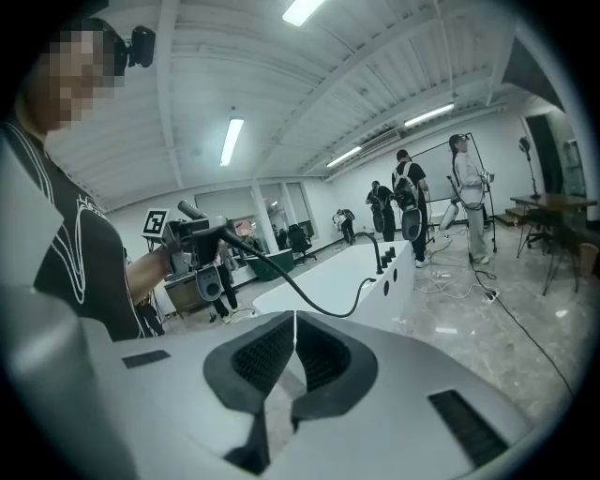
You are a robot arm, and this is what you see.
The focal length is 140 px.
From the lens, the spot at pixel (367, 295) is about 0.66 m away.
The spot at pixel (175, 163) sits 1.69 m from the camera.
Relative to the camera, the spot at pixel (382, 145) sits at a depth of 3.05 m.
